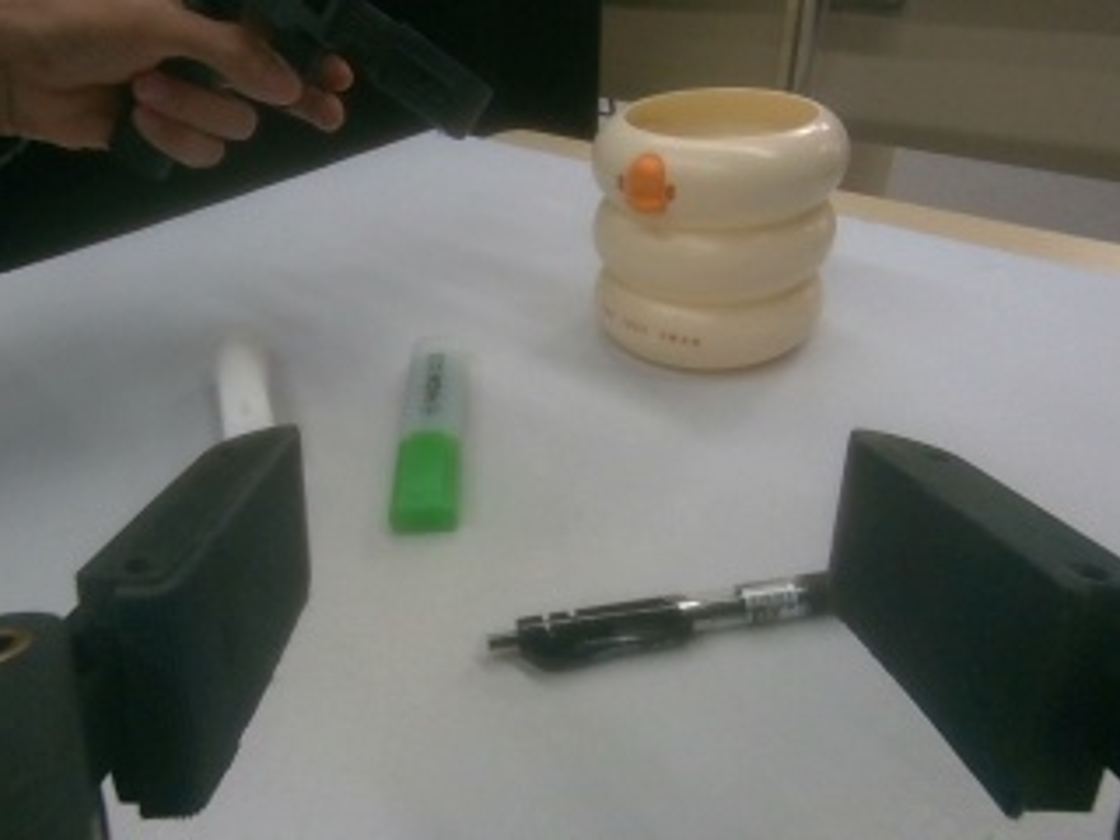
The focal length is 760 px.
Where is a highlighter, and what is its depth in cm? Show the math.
Location: (432, 428)
Endpoints: (400, 437), (459, 439)
Span in the image = sqrt((459 - 400)^2 + (439 - 437)^2) = 59 px
True span ≈ 2.3 cm
Distance from the camera = focal length * true span / span in the image = 760 * 2.3 / 59 = 29.6 cm
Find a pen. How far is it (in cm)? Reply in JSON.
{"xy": [558, 638], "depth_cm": 21.6}
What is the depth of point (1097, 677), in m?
0.067
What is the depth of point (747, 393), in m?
0.320
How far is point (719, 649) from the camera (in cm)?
21.9
